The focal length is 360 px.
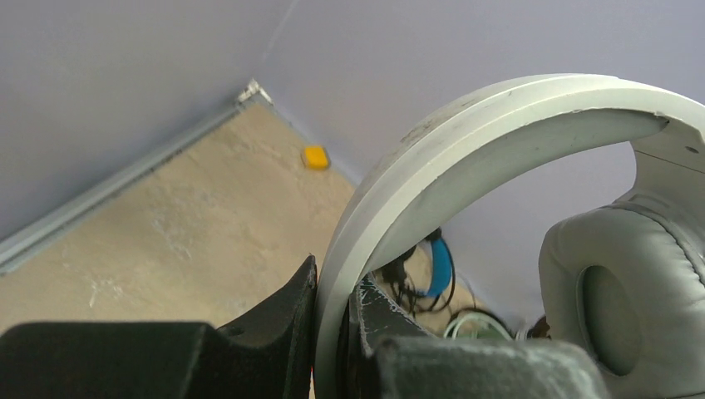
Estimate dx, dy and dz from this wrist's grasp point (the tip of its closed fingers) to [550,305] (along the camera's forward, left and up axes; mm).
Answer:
(40, -110, -30)

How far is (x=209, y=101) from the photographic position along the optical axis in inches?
23.60

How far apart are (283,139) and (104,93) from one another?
343 mm

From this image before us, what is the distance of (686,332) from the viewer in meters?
0.13

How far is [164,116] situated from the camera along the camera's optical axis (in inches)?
19.91

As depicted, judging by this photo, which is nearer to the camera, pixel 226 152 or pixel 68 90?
pixel 68 90

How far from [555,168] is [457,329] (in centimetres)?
34.3

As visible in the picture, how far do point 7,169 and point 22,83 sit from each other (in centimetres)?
10.5

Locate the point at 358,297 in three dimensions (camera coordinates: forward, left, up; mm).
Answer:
(98, 0, -26)

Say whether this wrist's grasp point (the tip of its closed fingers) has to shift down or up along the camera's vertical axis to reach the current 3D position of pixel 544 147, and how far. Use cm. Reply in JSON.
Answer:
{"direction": "up", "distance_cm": 4.2}

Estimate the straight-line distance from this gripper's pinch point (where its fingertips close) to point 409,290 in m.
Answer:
0.52

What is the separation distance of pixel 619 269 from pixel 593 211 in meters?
0.03

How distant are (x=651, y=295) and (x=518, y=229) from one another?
57.3 cm

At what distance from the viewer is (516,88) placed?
10.4 cm

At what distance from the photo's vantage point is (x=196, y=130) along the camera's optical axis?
0.59m

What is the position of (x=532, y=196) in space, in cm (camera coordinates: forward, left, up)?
(63.5, -31.2, 1.1)

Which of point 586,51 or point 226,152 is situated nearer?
point 586,51

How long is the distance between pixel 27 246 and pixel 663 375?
55.0cm

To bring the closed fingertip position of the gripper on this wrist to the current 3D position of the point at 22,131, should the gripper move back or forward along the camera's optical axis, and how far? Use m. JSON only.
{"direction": "forward", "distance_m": 0.165}

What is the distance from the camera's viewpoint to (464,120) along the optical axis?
3.95 inches

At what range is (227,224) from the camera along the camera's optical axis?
1.754 ft

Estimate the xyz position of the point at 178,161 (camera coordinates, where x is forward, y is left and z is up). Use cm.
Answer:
(53.6, 27.1, 6.2)

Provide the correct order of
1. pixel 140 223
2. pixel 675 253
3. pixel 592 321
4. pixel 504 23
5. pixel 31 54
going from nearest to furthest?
pixel 675 253
pixel 592 321
pixel 31 54
pixel 140 223
pixel 504 23

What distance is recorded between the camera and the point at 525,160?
4.36 inches

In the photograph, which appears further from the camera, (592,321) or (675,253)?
(592,321)

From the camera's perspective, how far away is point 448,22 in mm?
528

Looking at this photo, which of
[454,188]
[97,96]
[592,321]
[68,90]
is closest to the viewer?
[454,188]
